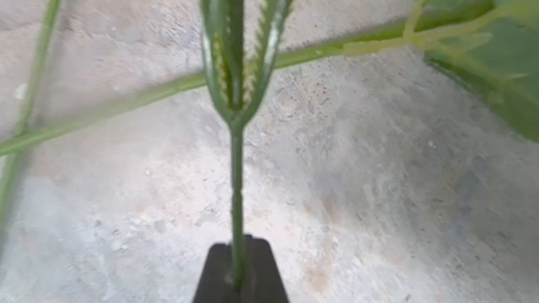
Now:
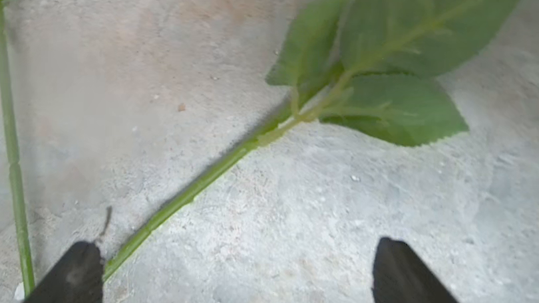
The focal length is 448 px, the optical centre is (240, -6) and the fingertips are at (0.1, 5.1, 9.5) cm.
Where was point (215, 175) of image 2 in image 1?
[272, 67]
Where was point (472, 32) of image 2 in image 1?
out of view
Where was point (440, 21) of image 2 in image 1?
out of view
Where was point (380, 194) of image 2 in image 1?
[453, 175]
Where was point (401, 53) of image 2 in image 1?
out of view
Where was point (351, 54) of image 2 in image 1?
out of view
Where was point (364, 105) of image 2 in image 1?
[489, 65]
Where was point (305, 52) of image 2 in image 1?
out of view
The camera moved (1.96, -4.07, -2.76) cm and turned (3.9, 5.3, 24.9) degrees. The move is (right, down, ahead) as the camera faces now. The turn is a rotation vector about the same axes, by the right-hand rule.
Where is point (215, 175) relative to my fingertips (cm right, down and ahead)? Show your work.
In image 1: (272, 67)
Lens distortion: small, but non-square pixels can throw off triangulation
Depth ≈ 19.0 cm
Right of the camera ≈ -1.0 cm
Down from the camera ≈ 7.1 cm
Offset = (right, down, depth) - fingertips = (-1.0, 7.1, 19.0) - (0.1, 5.1, 9.5) = (-1.1, 2.0, 9.5) cm
Between the fingers? no
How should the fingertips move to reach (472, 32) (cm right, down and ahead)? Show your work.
In image 1: out of view, so can't triangulate
Depth ≈ 14.8 cm
Right of the camera = (x - centre x) × depth / focal length = (472 - 240) × 14.8 / 448 = 7.7 cm
Down from the camera = (y - centre y) × depth / focal length = (32 - (-6)) × 14.8 / 448 = 1.3 cm
Offset = (right, down, depth) - fingertips = (7.7, 1.3, 14.8) - (0.1, 5.1, 9.5) = (7.6, -3.8, 5.3) cm
Between the fingers? no
